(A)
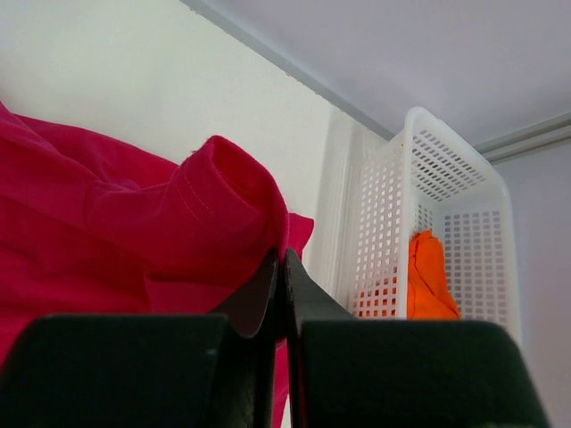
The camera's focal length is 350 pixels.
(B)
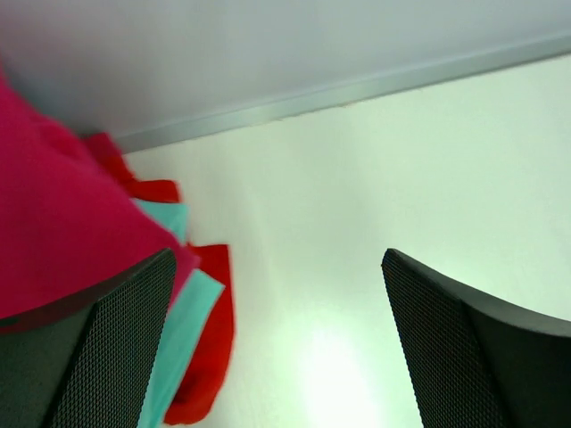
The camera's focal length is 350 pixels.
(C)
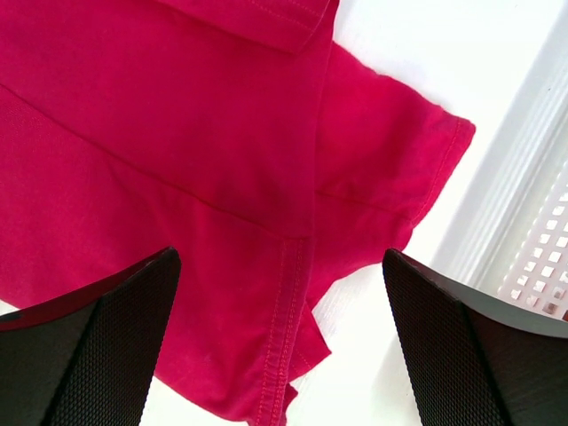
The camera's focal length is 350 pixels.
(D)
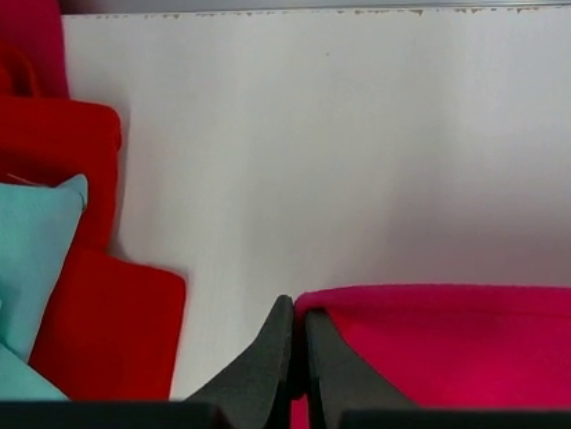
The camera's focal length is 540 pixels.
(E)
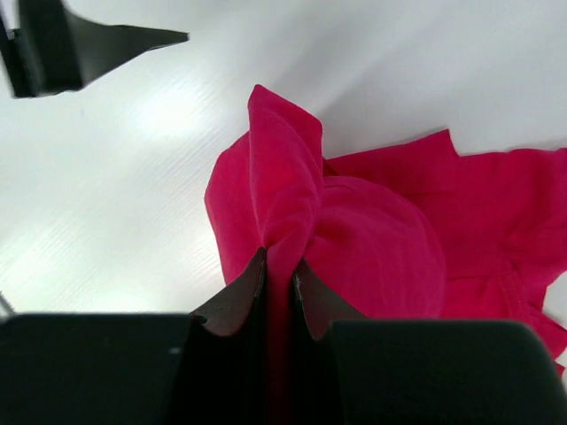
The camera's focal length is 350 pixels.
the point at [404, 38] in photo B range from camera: 35.6cm
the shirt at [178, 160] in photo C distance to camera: 16.3cm
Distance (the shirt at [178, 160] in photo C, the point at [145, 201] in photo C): 2.5cm
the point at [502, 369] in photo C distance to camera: 6.9cm
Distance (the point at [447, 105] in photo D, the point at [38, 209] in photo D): 15.9cm
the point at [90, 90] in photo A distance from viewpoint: 29.6cm
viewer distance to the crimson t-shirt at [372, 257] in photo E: 20.2cm
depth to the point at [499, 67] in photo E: 28.6cm
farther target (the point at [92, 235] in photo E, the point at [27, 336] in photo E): the point at [92, 235] in photo E
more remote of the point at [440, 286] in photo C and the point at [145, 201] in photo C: the point at [145, 201] in photo C
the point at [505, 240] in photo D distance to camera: 20.7cm
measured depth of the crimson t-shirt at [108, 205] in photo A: 22.2cm
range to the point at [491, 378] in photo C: 7.2cm
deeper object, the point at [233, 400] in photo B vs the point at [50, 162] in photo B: the point at [233, 400] in photo B
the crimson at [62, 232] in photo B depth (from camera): 19.2cm
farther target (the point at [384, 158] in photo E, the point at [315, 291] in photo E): the point at [384, 158] in photo E
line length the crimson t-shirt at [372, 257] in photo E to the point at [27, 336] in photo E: 18.7cm
